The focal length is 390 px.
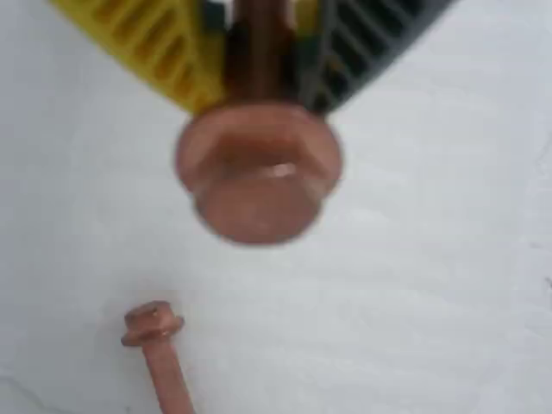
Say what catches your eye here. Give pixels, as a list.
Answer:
- copper bolt [258, 172]

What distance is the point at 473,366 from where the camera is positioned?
0.246 metres

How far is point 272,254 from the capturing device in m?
0.267

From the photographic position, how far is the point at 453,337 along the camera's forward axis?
24.9 centimetres
